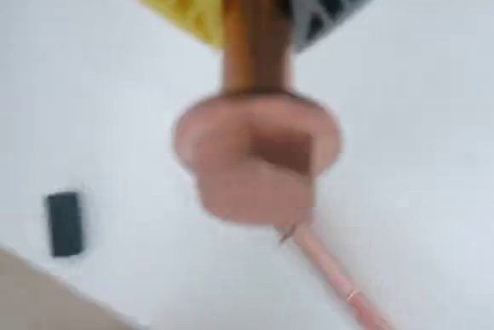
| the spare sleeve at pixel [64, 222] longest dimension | 48 millimeters |
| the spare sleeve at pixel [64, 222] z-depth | 300 millimeters |
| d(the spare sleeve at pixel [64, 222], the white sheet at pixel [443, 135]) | 362 millimeters |
